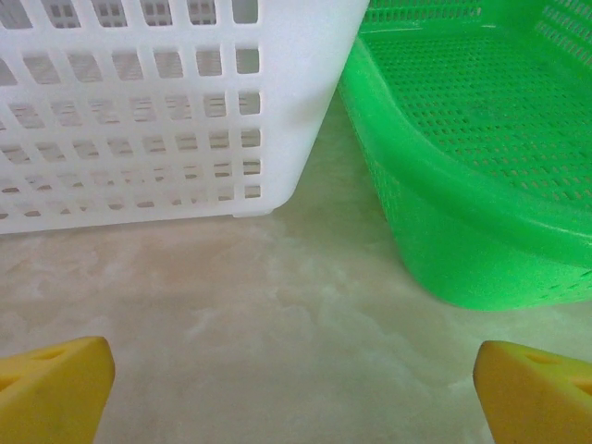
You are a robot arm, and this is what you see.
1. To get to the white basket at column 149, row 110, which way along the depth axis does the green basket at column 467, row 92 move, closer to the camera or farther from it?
closer
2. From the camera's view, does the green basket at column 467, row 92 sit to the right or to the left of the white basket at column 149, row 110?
right
